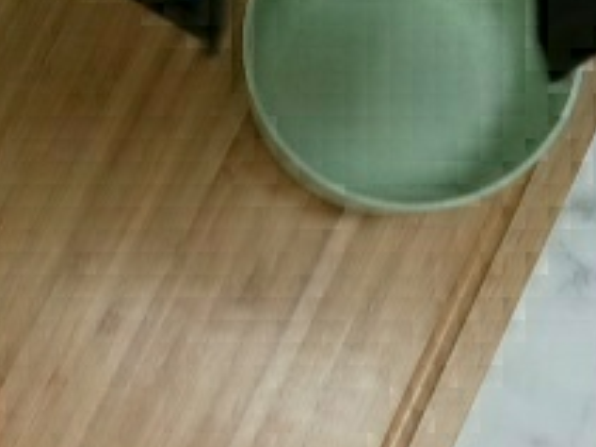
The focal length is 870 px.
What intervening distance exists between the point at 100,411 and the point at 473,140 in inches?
6.96

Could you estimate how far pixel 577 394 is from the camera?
367 millimetres

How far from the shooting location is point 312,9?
0.34 m

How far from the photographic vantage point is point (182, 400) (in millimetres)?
332

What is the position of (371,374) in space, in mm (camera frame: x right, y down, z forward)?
(28, 58, 341)

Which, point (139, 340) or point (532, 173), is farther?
point (532, 173)

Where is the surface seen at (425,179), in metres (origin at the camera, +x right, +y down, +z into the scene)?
(0.048, -0.017, 0.341)

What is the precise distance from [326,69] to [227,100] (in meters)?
0.04

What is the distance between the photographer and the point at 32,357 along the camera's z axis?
1.074 feet

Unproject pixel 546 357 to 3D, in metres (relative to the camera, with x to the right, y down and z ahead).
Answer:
(0.100, 0.054, 0.367)

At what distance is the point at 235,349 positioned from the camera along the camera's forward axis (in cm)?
33.6

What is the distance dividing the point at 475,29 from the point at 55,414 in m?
0.22

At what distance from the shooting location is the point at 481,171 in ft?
1.08

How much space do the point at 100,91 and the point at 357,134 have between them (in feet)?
0.34

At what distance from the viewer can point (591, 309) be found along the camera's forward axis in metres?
0.37

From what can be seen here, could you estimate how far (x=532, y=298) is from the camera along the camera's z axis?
0.37m

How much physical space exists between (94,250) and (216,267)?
4.8 cm

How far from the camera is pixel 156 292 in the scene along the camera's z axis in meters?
0.33

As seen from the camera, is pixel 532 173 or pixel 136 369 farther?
pixel 532 173

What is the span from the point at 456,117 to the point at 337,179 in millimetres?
52
